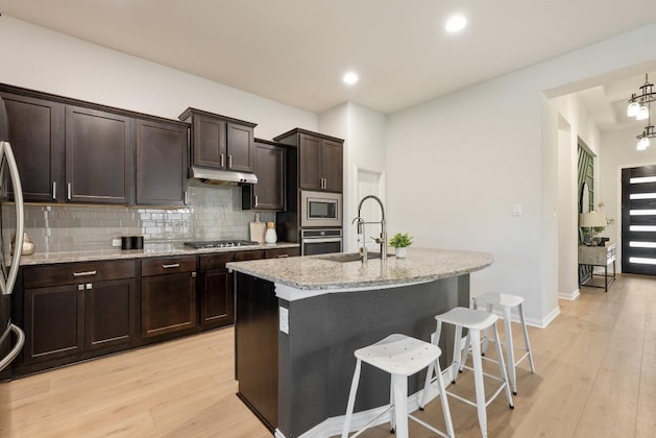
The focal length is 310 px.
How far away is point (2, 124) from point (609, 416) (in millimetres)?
4358

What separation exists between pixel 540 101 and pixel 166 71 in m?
4.32

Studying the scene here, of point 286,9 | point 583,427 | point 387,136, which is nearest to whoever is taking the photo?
point 583,427

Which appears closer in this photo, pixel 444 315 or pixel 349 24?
pixel 444 315

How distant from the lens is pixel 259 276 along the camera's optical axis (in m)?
1.69

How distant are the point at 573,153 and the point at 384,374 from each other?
4.70m

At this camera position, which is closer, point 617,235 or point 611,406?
point 611,406

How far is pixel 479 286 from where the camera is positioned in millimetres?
3980

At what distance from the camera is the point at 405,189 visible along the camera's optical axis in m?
4.88

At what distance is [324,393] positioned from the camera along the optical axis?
5.62 ft

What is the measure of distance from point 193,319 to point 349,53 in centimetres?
326

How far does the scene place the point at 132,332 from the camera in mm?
2829

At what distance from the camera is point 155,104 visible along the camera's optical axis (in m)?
3.52

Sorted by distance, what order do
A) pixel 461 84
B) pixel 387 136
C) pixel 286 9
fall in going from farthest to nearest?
pixel 387 136, pixel 461 84, pixel 286 9

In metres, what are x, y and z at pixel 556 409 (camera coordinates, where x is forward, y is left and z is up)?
(1.97, -1.47, -1.22)

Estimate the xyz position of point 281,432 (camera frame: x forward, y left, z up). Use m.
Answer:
(1.62, 0.25, -1.13)

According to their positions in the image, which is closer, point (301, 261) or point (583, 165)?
point (301, 261)

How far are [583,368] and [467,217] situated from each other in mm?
2035

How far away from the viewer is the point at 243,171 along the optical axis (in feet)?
12.5

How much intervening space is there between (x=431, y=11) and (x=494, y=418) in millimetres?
3096

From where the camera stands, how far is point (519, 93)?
3.63 meters

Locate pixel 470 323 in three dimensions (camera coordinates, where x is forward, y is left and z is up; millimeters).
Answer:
(1812, -843, -619)

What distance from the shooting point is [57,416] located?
1923 mm
